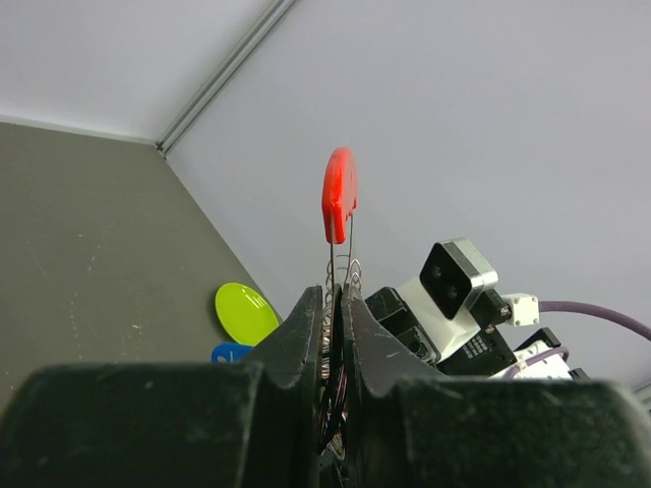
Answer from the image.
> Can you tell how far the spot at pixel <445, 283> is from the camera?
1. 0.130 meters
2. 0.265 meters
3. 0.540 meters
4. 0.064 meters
2. 0.265 meters
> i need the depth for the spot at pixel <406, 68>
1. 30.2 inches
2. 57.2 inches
1. 30.2 inches
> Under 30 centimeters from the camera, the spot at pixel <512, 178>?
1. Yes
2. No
2. No
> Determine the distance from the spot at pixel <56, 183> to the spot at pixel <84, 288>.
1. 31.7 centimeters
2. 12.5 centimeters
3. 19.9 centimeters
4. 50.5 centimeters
3. 19.9 centimeters
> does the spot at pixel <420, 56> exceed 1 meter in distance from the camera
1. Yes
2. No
2. No
